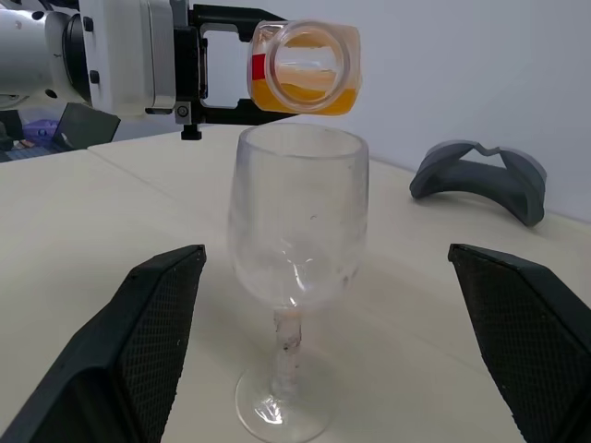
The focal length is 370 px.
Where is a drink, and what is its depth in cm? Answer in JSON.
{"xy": [301, 94], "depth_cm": 16.5}
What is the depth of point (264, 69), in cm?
16.0
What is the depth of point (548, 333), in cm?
6.5
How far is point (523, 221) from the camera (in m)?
0.517
